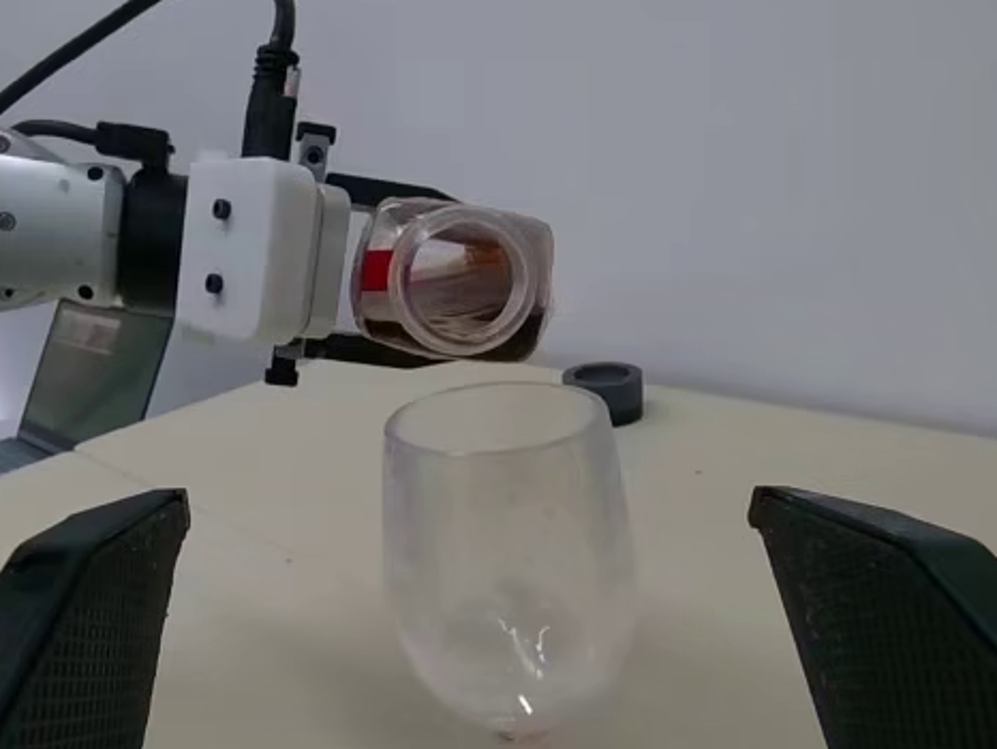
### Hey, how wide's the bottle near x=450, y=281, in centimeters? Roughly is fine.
Approximately 6 cm.

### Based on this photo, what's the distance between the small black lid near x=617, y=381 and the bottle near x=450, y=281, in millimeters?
Approximately 444 mm.

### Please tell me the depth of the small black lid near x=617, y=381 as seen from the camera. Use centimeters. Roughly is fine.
Approximately 67 cm.

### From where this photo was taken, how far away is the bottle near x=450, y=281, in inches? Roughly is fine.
Approximately 10 in.

